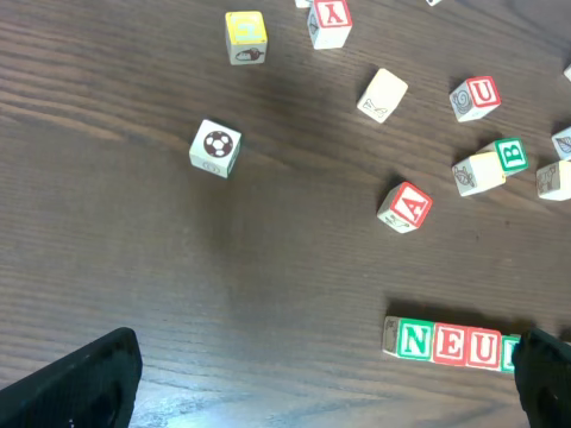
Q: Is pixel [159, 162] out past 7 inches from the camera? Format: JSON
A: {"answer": true}
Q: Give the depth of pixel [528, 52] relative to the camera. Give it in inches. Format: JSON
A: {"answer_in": 15.8}
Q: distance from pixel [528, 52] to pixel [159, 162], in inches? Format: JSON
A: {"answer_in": 15.8}
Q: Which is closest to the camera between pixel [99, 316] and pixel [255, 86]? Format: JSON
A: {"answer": "pixel [99, 316]"}
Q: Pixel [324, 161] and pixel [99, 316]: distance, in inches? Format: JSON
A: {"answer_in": 8.3}
